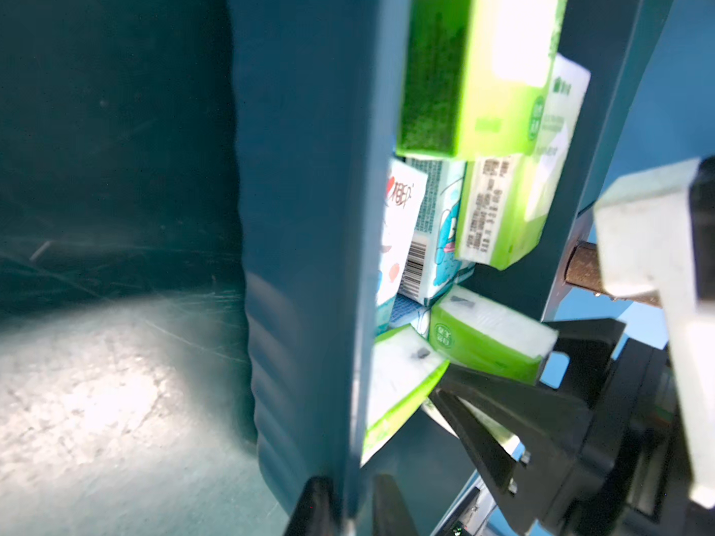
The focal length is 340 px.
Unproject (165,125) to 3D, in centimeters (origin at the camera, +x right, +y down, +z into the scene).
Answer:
(-5.2, -3.6, 9.3)

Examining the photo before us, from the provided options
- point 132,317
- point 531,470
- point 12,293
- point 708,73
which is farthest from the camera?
point 708,73

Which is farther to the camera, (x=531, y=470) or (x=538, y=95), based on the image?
(x=531, y=470)

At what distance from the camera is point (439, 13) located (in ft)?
0.27

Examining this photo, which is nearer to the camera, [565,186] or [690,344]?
[690,344]

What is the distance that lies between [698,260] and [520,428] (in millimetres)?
79

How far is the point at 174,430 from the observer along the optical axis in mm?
123

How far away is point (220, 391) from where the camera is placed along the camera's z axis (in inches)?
5.20

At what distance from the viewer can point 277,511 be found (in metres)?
0.18

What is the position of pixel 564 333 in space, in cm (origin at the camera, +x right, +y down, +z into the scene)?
(10.0, 3.0, 16.4)

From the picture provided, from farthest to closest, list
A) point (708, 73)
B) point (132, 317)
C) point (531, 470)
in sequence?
point (708, 73), point (531, 470), point (132, 317)

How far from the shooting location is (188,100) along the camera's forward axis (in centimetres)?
9.5

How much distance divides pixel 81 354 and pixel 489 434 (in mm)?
155

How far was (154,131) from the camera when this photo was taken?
9.2cm

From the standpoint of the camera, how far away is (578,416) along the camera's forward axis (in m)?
0.13

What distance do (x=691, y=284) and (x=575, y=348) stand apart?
3.41 inches

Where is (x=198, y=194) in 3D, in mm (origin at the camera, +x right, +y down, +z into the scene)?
(-49, -21, 105)

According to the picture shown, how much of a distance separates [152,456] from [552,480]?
146 millimetres

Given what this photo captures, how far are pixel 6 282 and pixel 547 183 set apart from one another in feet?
0.59

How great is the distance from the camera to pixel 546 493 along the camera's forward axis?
4.93 inches

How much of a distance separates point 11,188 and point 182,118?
41 millimetres

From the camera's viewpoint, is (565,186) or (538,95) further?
(565,186)

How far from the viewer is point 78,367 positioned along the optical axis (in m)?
0.10
